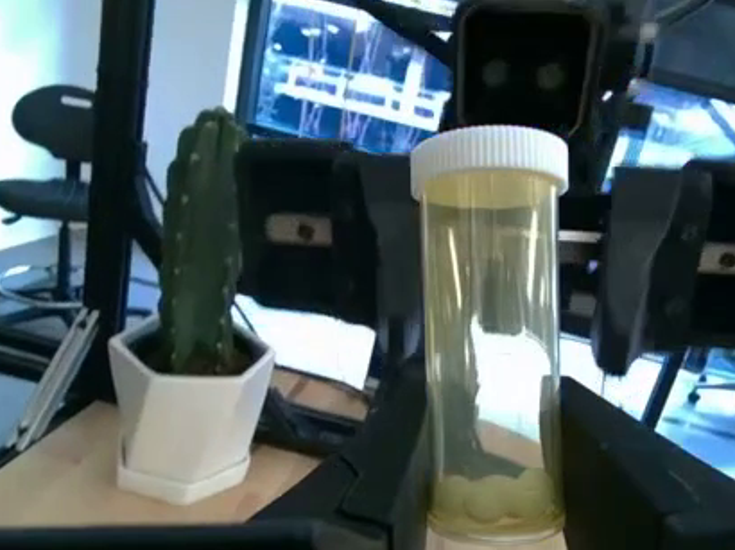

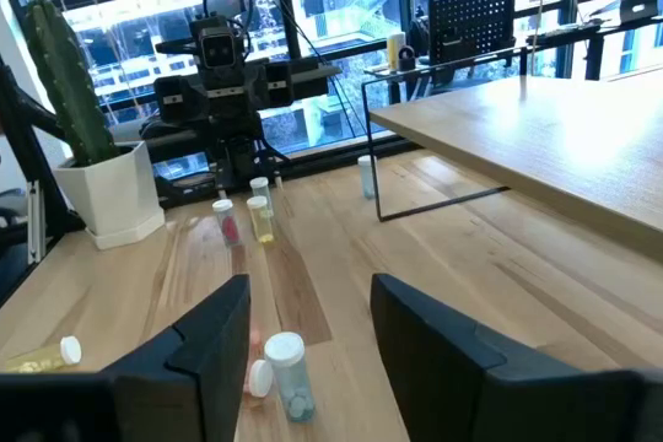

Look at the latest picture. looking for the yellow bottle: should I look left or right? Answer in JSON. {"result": "left"}
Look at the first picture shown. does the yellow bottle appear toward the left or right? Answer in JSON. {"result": "right"}
